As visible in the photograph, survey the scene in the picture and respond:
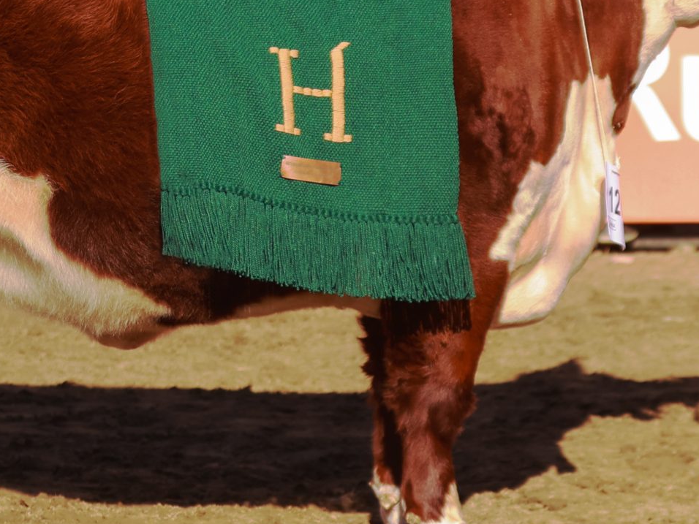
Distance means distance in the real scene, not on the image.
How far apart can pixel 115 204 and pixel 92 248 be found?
0.13 meters

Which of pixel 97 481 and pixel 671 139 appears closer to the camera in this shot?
pixel 97 481

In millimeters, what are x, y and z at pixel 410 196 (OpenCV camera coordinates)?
(152, -163, 9415)

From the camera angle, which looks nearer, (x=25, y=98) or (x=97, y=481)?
(x=25, y=98)

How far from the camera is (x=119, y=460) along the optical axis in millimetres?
11792

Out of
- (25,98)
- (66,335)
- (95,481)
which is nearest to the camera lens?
(25,98)

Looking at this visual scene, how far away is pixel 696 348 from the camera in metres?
14.7

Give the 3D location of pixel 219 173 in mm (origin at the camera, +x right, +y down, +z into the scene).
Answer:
(-317, -216, 9255)

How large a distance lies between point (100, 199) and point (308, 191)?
0.51 meters

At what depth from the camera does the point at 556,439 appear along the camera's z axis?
1240 cm

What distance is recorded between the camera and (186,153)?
9229mm

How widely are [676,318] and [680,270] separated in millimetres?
1748

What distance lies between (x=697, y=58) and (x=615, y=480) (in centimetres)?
654

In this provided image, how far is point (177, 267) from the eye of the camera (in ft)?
31.0

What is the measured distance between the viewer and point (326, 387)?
13.7 metres

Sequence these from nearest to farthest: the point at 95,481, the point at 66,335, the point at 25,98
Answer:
the point at 25,98 → the point at 95,481 → the point at 66,335

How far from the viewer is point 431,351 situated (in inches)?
384

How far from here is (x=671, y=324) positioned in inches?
609

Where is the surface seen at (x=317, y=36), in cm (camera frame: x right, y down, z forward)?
(-8, -56, 942)

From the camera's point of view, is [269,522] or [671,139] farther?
[671,139]

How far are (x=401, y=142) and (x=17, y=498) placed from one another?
2086 mm

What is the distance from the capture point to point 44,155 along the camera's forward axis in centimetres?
923

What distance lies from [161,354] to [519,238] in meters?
5.07
